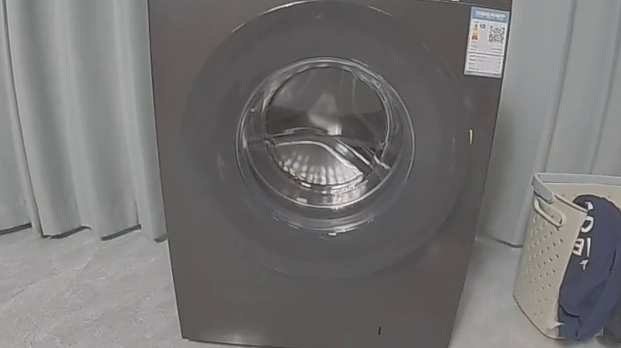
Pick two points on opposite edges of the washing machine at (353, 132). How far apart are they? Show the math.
True size ≈ 58.7 cm
Endpoints: (156, 126), (493, 137)
Apparent size = sqrt((493 - 156)^2 + (137 - 126)^2) = 337 px
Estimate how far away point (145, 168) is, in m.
1.265
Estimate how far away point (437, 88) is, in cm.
64.6
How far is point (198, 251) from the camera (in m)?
0.833
